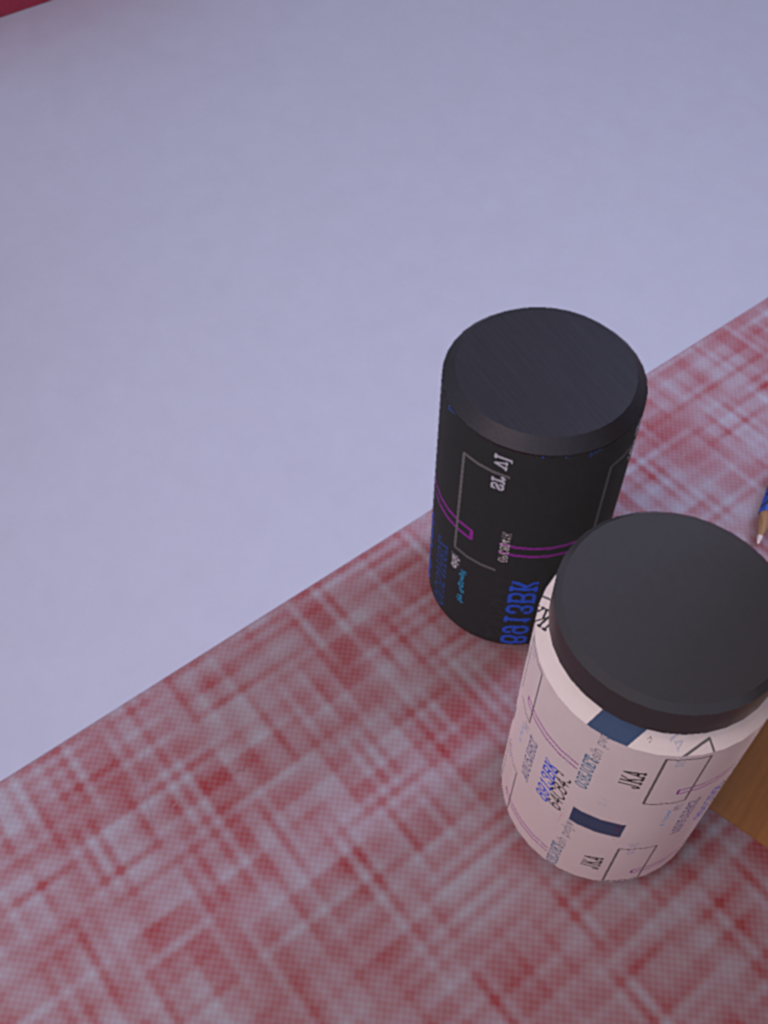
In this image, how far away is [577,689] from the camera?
0.274 meters

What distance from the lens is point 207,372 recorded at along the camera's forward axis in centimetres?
181.7

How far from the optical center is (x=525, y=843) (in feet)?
1.186

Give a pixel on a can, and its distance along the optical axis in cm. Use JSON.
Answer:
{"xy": [526, 459], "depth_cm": 31.7}

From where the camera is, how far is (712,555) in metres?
0.281

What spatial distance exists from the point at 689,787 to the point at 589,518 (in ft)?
0.318

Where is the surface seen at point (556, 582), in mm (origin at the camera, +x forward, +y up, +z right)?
(277, -19, 46)

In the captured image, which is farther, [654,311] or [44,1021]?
[654,311]

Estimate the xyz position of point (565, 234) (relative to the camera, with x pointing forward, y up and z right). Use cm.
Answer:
(205.0, 54.8, 35.9)

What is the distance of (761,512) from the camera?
1.450ft

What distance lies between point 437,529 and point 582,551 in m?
0.108

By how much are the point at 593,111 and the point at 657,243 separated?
0.463 metres

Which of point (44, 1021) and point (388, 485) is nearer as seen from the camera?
point (44, 1021)

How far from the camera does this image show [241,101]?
2330 mm

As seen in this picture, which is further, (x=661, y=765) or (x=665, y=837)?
(x=665, y=837)

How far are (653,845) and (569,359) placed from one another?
15.5cm

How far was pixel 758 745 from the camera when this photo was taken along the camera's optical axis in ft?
1.258

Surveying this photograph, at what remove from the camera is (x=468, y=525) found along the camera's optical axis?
0.357 metres
